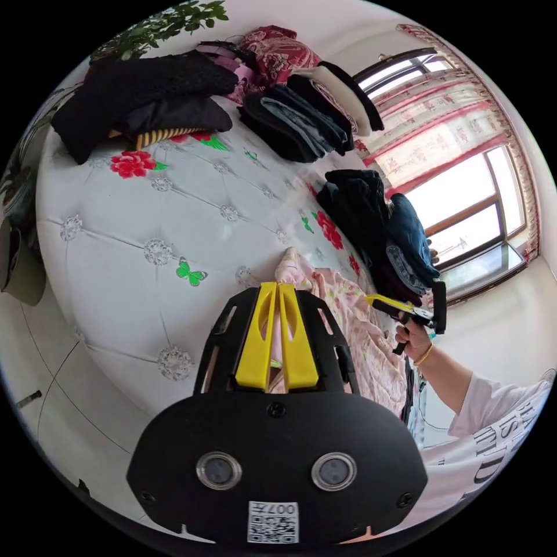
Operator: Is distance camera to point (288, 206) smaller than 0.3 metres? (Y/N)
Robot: N
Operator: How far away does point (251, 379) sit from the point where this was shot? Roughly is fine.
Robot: 0.06 metres
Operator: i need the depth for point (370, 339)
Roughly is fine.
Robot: 0.38 metres
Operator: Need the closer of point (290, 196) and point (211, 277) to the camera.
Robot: Point (211, 277)
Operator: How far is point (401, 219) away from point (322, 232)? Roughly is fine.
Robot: 0.32 metres
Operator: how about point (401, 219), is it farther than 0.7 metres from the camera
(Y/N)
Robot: N
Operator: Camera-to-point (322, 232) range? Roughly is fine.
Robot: 0.44 metres
